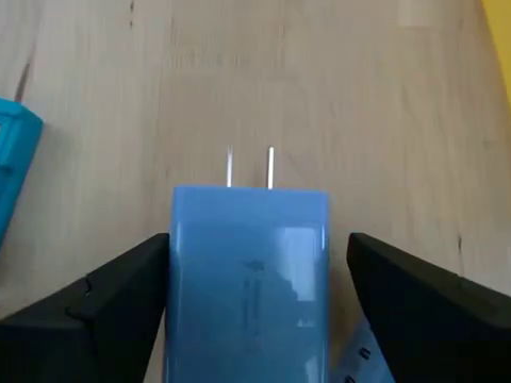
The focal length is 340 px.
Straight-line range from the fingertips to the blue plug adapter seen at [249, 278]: 0.7 in.
